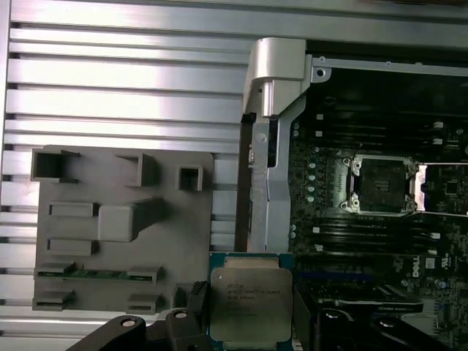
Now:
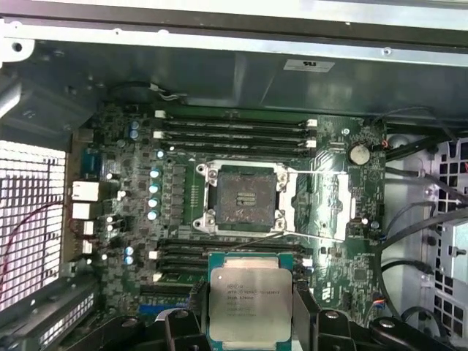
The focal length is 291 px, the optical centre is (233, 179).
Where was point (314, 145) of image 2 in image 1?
[440, 143]
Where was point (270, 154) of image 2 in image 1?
[400, 150]
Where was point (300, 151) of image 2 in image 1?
[423, 148]
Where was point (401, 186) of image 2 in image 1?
out of view
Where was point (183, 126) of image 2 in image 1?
[332, 126]
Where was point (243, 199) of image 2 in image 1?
[379, 186]
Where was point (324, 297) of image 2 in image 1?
[443, 265]
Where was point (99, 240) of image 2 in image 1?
hidden
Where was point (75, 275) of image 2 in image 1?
hidden
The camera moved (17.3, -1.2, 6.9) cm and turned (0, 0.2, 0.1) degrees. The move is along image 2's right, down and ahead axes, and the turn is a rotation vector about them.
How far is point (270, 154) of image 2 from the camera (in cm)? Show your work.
In image 1: (400, 150)
Lens distortion: small
With the camera's turn undone = (400, 150) rotated by (0, -0.2, -0.1) degrees = (399, 150)
Parallax in x = 399 - 270 = 129 px
Pixels from centre = 399 - 233 = 166 px
Depth = (focal length × move right - pixels from centre × move ahead) / parallax = (291 × 17.3 - 166 × 6.9) / 129 = (5034.3 - 1145.4) / 129 = 3888.9 / 129 = 30.1 cm
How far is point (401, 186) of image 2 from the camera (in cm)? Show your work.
In image 1: out of view, so can't triangulate
Depth by eye ≈ 31.5 cm
